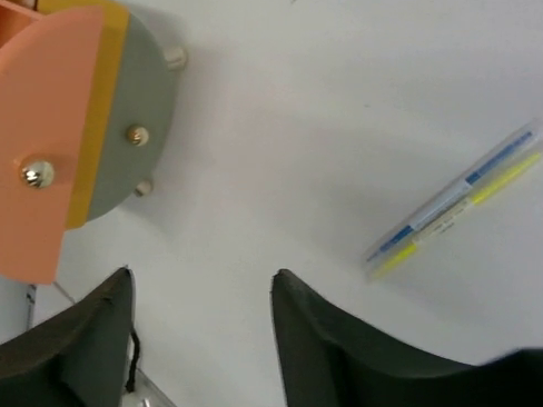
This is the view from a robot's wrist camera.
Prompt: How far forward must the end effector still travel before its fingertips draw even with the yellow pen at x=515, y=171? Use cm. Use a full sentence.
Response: Counting only the direction the gripper points, the yellow pen at x=515, y=171 is ahead of the jaw tips by 11.5 cm.

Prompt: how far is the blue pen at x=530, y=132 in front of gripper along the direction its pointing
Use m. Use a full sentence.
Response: Depth-wise, along the approach, the blue pen at x=530, y=132 lies in front of the fingers by 0.128 m.

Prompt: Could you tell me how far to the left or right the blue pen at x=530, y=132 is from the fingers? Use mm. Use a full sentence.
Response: In the left-right direction, the blue pen at x=530, y=132 is displaced from the claw by 200 mm to the right.

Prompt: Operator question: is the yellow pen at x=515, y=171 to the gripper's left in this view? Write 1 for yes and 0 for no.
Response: 0

